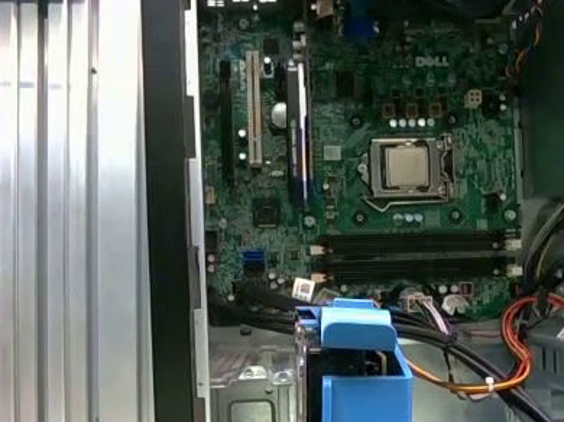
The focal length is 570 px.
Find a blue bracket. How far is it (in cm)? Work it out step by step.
Position in the image: (365, 409)
Endpoints: (321, 396), (411, 395)
Size in pixels = sqrt((411 - 321)^2 + (396 - 395)^2) = 90 px
Physical size: about 2.0 cm
Depth = focal length * physical size / size in pixels = 570 * 2.0 / 90 = 12.7 cm
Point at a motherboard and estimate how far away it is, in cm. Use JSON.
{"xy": [362, 165], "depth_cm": 43.7}
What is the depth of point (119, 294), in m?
0.449
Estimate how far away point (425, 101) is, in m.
0.443
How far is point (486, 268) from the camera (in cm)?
43.9
